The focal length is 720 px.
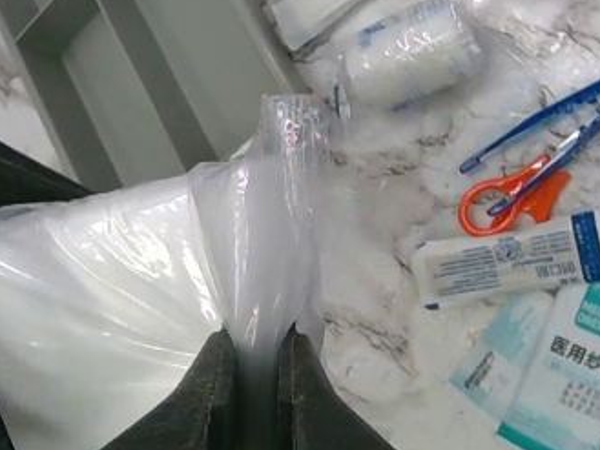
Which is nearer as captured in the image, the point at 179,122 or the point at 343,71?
the point at 343,71

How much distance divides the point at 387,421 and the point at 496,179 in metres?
0.128

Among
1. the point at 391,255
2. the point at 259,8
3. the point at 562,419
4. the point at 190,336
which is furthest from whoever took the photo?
the point at 259,8

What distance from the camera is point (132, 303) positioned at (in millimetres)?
156

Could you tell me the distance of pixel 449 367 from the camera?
33.1cm

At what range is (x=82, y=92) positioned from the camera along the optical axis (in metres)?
0.439

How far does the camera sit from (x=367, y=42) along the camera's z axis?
0.316 meters

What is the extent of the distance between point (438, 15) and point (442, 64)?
0.020 m

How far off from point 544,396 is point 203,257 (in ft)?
0.690

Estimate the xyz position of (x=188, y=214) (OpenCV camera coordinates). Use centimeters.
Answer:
(-2.3, -0.2, 14.9)

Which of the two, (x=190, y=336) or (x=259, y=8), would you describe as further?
(x=259, y=8)

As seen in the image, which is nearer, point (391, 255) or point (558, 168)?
point (558, 168)

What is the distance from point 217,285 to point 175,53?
285mm

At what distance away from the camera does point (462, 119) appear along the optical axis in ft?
1.070

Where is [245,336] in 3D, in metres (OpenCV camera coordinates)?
(-0.010, 0.021, 0.135)

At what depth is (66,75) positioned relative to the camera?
44.0 centimetres

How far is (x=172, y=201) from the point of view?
0.497 feet

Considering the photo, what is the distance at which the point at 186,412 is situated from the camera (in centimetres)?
9.8

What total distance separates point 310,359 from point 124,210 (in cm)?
5.8

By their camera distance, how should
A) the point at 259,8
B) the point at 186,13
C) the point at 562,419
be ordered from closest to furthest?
the point at 562,419
the point at 259,8
the point at 186,13

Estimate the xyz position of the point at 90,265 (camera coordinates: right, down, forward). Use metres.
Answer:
(-0.047, 0.009, 0.159)

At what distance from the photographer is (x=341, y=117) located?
355 millimetres

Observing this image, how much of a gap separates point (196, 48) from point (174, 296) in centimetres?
27.0
